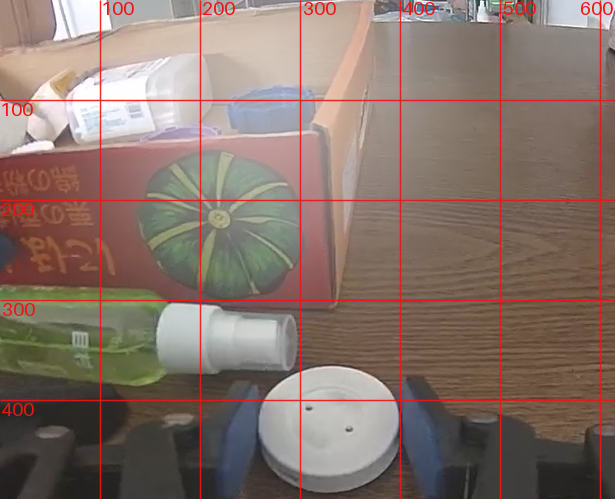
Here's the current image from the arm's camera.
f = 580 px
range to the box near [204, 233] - 19 cm
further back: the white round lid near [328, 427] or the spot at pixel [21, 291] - the spot at pixel [21, 291]
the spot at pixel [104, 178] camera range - 19 cm
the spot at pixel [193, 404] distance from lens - 18 cm
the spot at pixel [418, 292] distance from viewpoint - 21 cm
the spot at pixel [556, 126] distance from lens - 33 cm
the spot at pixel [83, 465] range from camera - 9 cm
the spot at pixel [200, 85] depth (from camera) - 36 cm
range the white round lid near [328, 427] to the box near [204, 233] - 9 cm
